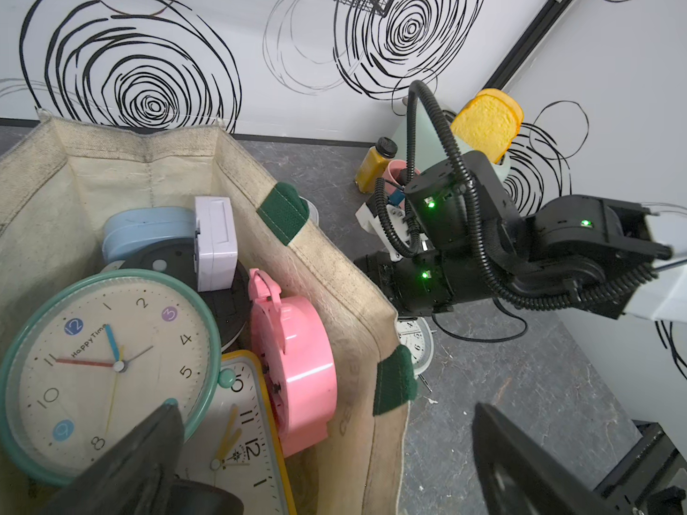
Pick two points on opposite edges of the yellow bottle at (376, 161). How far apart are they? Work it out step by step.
Real span ≈ 11.3 cm
Edge pixels: (359, 189), (390, 139)
Span in pixels = √((390 - 359)² + (189 - 139)²) = 59 px
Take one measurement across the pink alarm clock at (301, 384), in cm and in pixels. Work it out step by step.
Real span ≈ 12.7 cm
Edge pixels: (272, 280), (318, 441)
Span in pixels = √((318 - 272)² + (441 - 280)²) = 167 px
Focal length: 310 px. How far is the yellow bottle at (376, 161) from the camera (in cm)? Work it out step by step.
Depth = focal length × real span / span in pixels = 310 × 11.3 / 59 = 59.4 cm
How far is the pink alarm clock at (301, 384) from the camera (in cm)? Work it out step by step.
Depth = focal length × real span / span in pixels = 310 × 12.7 / 167 = 23.6 cm
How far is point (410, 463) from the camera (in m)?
0.397
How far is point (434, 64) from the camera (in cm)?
71.2
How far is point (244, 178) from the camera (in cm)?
26.6
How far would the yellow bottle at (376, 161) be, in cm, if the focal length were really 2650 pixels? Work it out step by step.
Depth = focal length × real span / span in pixels = 2650 × 11.3 / 59 = 507.5 cm
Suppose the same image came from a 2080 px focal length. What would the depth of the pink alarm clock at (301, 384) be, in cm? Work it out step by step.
Depth = focal length × real span / span in pixels = 2080 × 12.7 / 167 = 158.2 cm
